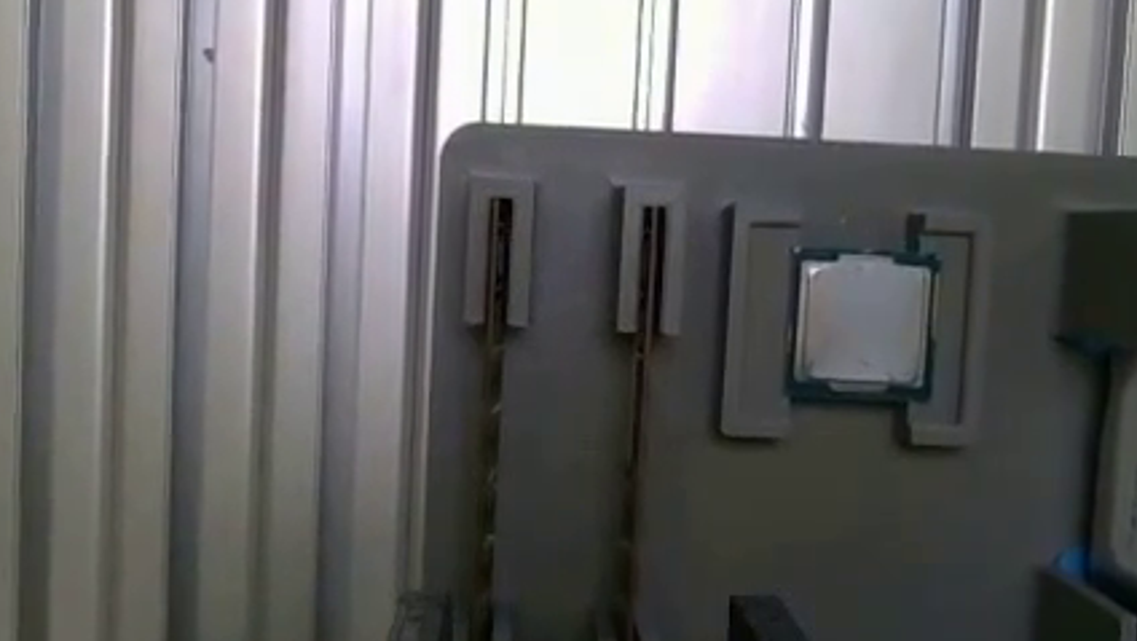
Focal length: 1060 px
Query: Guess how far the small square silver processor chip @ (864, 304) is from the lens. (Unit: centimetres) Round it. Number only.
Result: 26
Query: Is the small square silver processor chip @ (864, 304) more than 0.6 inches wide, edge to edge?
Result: yes
